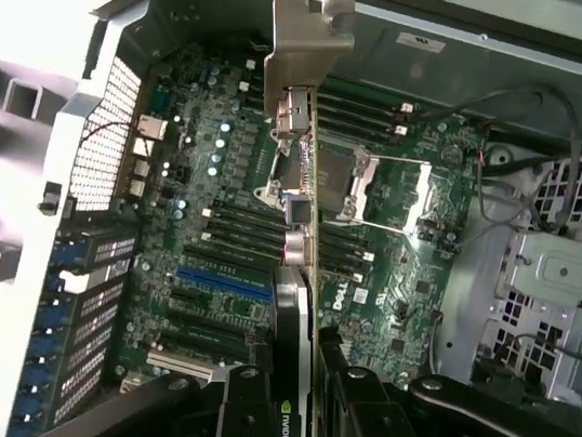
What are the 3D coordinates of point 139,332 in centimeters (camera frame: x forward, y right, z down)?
(39.5, -14.3, 10.7)

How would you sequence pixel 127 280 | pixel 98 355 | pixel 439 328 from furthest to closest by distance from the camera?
pixel 439 328 → pixel 127 280 → pixel 98 355

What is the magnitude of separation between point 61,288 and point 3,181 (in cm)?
19.0

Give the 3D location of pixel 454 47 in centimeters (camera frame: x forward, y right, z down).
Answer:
(26.0, 9.9, -10.4)

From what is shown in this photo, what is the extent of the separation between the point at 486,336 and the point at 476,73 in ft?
0.855

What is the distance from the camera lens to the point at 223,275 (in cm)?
39.4

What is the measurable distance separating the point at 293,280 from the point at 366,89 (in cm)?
28.9

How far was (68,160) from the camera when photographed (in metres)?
0.238

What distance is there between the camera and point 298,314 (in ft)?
0.463

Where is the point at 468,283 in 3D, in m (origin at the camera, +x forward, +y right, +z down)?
(0.418, 0.172, 0.063)

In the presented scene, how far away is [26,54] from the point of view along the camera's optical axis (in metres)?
0.399

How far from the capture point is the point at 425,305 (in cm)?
40.4

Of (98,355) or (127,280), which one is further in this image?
(127,280)

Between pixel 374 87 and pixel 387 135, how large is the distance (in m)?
0.046

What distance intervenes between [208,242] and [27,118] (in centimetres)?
20.5

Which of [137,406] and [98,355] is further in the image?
[98,355]

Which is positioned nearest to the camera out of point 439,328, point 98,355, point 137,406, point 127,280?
point 137,406

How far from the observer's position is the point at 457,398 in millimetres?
97

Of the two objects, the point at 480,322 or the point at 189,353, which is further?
the point at 480,322

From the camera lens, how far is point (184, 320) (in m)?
0.391

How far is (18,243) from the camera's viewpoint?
40.3cm

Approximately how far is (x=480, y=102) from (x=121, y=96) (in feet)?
0.934

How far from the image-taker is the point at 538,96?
0.308m
